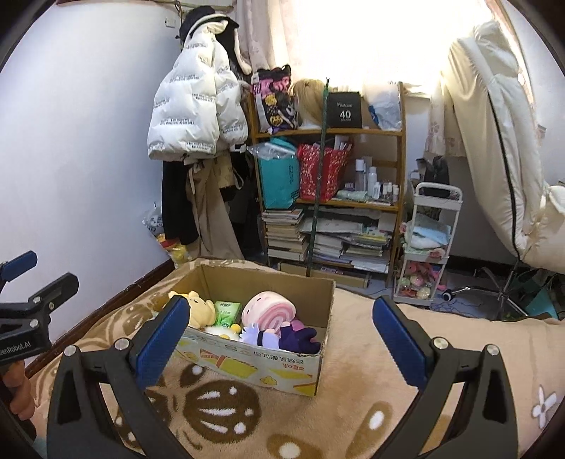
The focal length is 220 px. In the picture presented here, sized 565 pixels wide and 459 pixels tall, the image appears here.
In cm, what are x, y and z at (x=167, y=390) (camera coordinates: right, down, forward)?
(-17.7, 24.5, 24.1)

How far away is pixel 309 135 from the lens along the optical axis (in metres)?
0.908

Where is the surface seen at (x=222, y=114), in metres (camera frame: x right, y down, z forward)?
(-0.248, -0.511, 0.803)

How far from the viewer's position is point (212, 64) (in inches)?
29.02

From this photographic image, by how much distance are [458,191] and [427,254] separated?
271mm

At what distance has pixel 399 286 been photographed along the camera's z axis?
2.776 feet

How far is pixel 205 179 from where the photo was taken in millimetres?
1017

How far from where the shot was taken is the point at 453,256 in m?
1.011

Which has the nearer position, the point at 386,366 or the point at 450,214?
the point at 386,366

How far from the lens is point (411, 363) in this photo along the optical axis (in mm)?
61

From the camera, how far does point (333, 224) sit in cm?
103.8

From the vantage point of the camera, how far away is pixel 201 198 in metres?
1.049

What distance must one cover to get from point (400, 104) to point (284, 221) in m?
0.764

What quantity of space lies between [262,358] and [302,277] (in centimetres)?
14.3

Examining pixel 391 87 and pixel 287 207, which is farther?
pixel 287 207

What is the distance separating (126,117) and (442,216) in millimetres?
1729

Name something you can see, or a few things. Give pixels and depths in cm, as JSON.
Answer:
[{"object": "toys", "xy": [268, 311], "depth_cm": 29.4}, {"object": "box", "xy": [254, 359], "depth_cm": 22.3}]

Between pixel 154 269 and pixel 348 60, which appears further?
pixel 154 269
